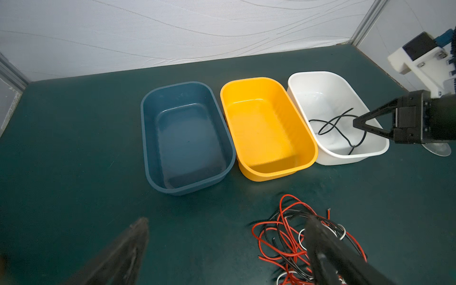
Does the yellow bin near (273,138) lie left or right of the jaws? right
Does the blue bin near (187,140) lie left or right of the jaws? left
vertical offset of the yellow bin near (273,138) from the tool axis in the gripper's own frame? down by 3.5 in
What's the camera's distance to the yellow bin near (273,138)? 15.6 in
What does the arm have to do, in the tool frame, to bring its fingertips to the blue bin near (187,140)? left by 3.6 in, down by 3.5 in, forward by 10.8 in
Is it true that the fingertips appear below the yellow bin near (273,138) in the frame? yes
